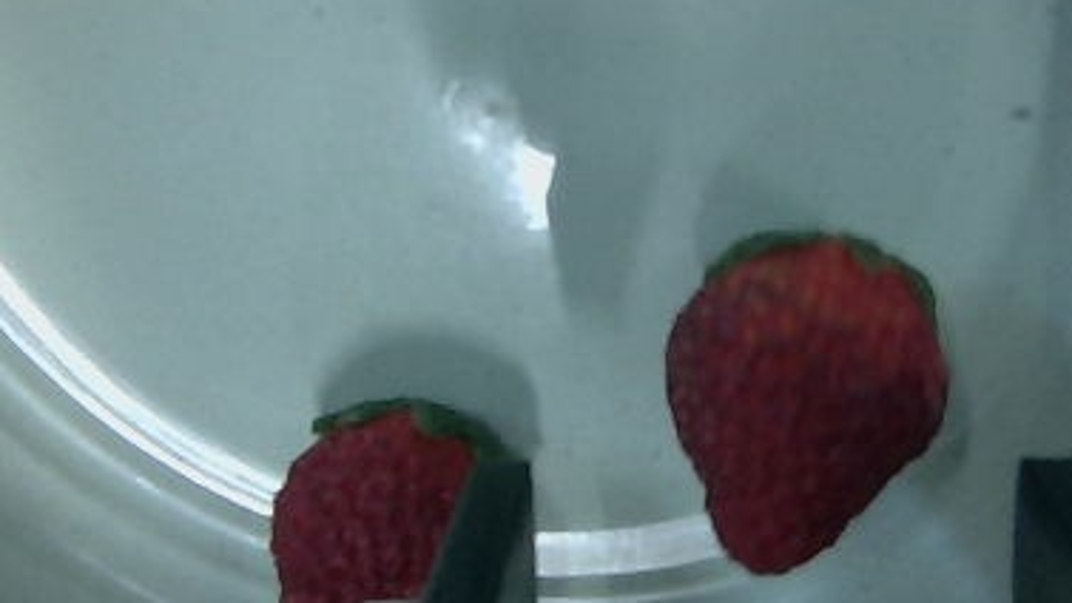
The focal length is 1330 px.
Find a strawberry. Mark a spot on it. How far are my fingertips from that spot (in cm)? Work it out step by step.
Where the fingertips would meet: at (777, 532), depth ≈ 15.9 cm
Strawberry: at (808, 374), depth ≈ 15.7 cm
Forward = object depth - fingertip depth = 15.7 - 15.9 = -0.2 cm
Right of the fingertips ≈ 0.4 cm
Down from the fingertips ≈ -1.9 cm
Distance = √(forward² + right² + down²) = √((-0.2)² + 0.4² + (-1.9)²) = 2.0 cm
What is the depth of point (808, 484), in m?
0.16
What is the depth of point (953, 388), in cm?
17.1
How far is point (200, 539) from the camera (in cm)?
18.7
